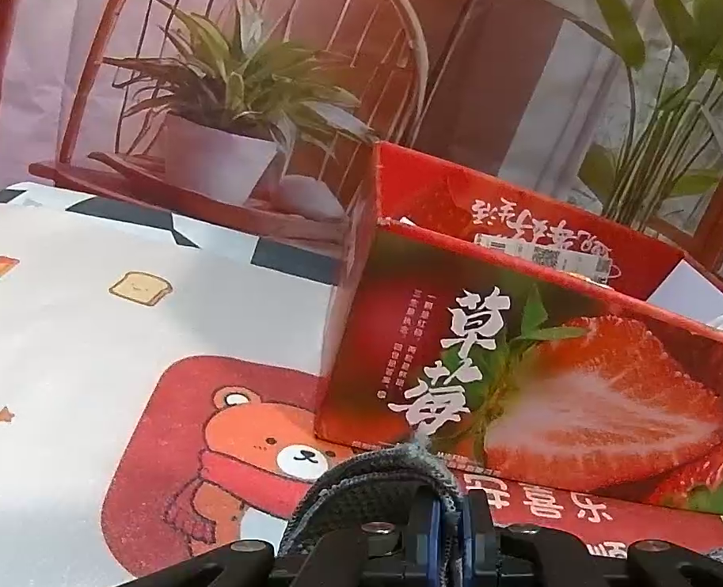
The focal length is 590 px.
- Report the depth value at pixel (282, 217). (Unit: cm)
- About 71 cm.
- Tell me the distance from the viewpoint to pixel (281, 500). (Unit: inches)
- About 10 in.
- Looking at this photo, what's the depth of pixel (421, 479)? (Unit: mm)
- About 141 mm.
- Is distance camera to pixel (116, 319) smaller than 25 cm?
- No.
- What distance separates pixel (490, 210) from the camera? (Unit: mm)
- About 483 mm.
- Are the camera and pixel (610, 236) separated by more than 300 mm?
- Yes.
